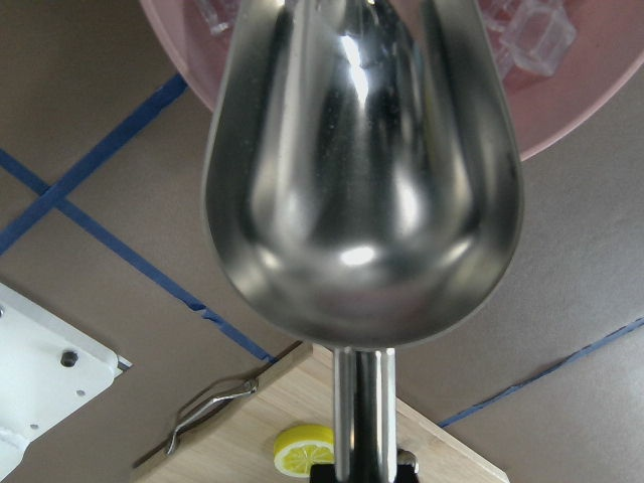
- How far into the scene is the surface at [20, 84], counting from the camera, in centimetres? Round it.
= 25
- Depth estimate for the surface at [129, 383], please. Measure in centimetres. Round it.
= 38
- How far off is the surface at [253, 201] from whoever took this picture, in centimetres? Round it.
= 10
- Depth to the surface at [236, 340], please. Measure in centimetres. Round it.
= 37
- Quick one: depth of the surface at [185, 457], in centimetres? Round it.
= 42
